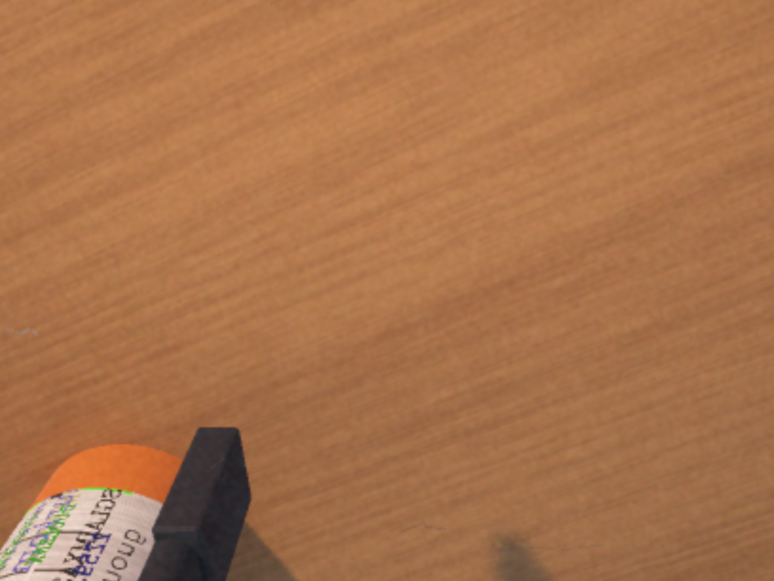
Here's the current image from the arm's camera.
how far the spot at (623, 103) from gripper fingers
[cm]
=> Approximately 7.4 centimeters.
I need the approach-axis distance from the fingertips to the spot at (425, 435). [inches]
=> 2.3 inches along the approach axis.
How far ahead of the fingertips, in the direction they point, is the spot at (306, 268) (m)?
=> Around 0.060 meters forward.
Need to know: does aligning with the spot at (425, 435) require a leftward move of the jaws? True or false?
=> true
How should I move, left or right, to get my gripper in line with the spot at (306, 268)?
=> Left, judging by the image.
